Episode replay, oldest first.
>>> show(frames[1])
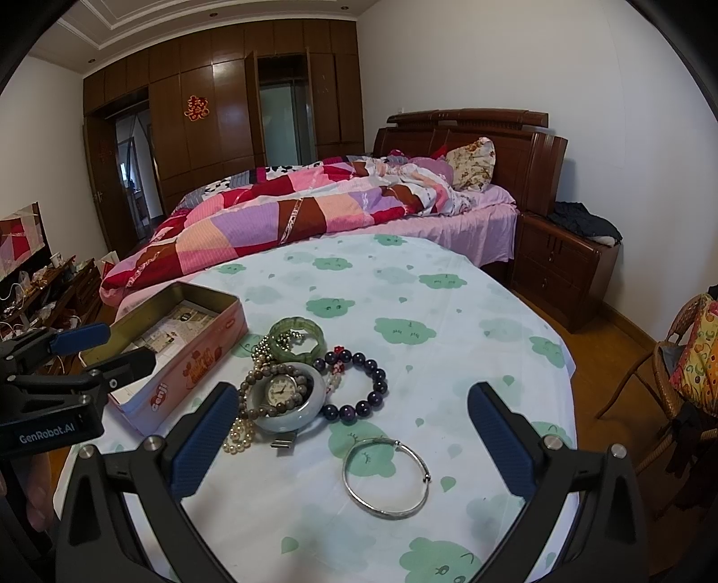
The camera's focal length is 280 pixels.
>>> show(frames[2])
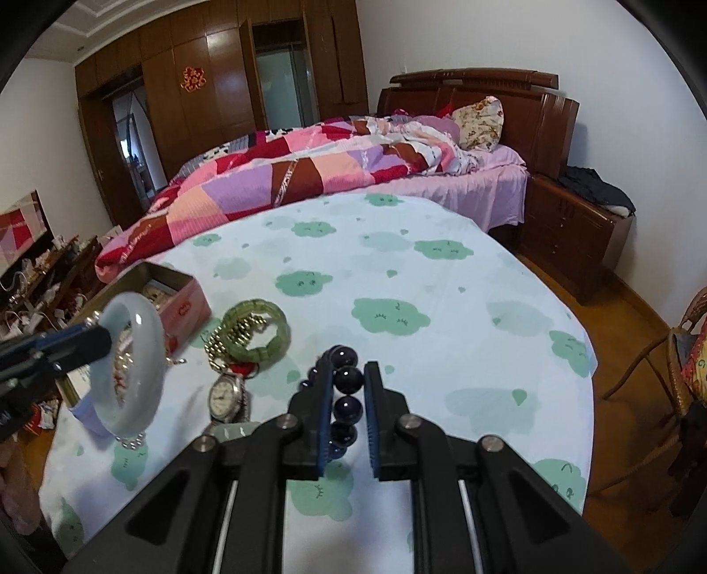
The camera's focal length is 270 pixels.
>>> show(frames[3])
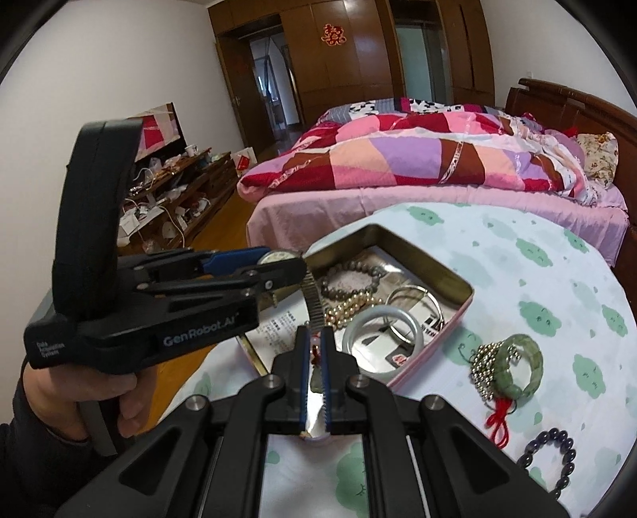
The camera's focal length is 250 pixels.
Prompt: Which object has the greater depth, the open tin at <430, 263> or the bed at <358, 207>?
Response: bed

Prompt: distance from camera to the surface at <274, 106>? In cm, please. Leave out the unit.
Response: 358.1

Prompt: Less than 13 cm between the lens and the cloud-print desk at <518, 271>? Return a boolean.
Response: false

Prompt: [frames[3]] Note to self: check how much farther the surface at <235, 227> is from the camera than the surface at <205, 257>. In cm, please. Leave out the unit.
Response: 153.4

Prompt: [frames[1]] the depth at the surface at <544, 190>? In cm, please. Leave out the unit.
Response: 109.5

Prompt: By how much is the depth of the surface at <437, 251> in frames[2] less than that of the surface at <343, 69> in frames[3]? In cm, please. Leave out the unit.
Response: 189.3

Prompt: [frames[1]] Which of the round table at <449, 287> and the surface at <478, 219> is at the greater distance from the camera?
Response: surface at <478, 219>

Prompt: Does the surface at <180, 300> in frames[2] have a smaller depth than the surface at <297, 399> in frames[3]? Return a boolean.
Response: false

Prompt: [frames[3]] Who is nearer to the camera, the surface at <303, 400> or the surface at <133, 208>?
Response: surface at <303, 400>

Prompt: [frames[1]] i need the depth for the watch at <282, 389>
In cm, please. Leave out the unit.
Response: 23.1

